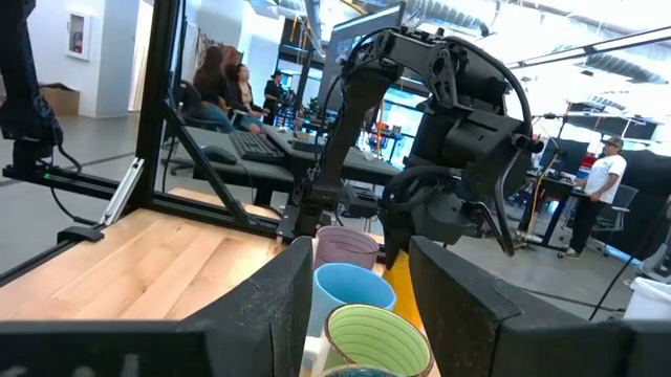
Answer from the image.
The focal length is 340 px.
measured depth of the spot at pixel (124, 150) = 360.0 cm
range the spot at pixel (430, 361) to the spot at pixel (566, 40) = 522.1 cm
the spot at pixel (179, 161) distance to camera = 91.5 cm
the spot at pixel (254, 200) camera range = 101.4 cm
